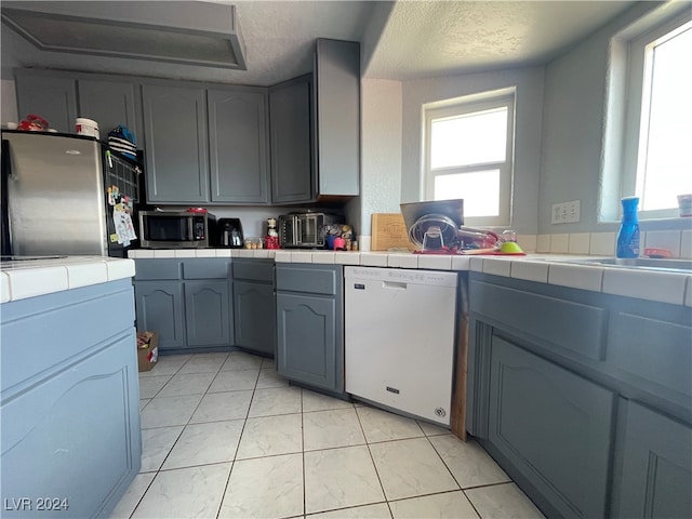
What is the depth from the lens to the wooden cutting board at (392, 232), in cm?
192.4
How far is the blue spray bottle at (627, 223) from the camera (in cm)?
106.6
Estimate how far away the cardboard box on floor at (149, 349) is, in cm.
196.7
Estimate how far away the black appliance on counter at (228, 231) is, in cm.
241.6
